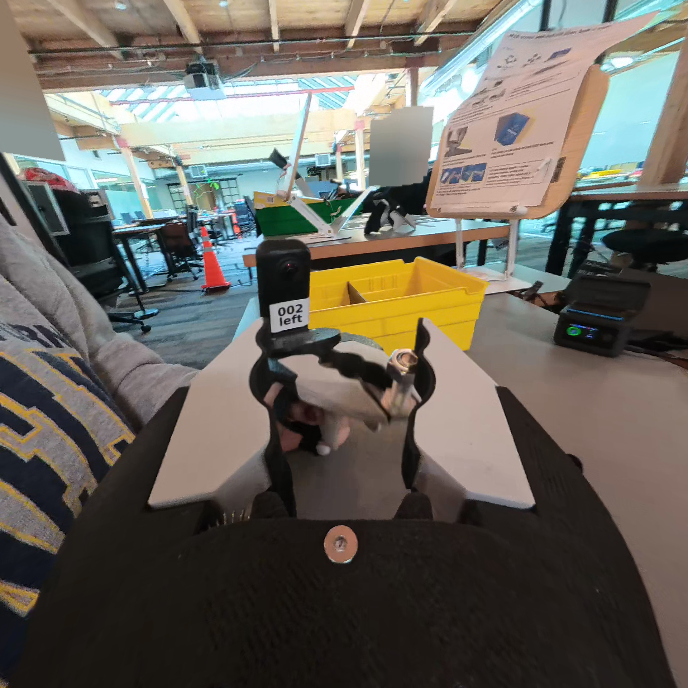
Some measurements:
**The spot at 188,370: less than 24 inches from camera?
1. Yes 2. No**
1

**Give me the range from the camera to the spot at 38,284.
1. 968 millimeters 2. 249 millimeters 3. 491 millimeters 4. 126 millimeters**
2

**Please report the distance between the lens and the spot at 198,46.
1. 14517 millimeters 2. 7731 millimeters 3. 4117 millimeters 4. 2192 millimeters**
3

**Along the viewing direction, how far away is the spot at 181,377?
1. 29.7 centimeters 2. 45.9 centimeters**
1

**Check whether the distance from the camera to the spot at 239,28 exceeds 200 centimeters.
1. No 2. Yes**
2

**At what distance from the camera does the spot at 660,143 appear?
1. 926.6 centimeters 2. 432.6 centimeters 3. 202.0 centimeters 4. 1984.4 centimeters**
3

